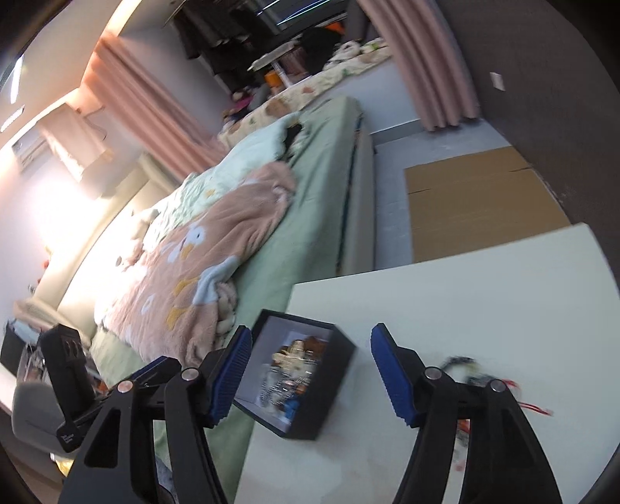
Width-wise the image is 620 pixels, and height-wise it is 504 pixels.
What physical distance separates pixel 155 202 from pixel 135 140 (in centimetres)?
82.3

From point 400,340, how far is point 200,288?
343mm

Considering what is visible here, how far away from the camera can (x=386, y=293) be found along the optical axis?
276 millimetres

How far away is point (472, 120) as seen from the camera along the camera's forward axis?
112.7 cm

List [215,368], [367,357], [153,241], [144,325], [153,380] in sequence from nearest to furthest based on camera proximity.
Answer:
[215,368] → [153,380] → [367,357] → [144,325] → [153,241]

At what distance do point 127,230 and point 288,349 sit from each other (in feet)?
5.44

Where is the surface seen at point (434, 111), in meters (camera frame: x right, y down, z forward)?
(0.761, -0.943, 1.091)

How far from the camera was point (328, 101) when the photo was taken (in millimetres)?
1267

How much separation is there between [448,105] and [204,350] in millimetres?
1646

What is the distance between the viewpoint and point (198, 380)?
7.4cm

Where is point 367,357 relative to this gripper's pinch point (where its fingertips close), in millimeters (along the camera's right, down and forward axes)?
(61, 62, 109)

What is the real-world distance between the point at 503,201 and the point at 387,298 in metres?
0.87

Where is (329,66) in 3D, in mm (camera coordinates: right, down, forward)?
(134, -1389, 1233)

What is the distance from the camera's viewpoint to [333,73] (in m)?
1.17

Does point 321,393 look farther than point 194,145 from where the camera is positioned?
No

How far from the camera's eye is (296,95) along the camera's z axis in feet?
4.44

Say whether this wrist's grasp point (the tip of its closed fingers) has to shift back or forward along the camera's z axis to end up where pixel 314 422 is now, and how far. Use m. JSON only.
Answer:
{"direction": "forward", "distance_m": 0.069}

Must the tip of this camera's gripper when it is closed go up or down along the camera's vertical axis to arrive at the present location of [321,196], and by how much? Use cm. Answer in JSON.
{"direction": "up", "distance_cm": 20.2}

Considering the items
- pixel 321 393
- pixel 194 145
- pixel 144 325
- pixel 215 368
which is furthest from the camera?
pixel 194 145

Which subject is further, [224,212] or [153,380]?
[224,212]

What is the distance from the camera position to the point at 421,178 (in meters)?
1.07

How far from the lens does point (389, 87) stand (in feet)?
3.85

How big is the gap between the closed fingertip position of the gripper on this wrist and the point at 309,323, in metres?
0.12

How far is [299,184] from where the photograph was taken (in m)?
0.63

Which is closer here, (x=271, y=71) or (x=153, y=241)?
(x=153, y=241)

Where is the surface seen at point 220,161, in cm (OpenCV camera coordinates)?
(-77.0, -89.1, 180.0)

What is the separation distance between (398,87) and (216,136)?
5.001 ft
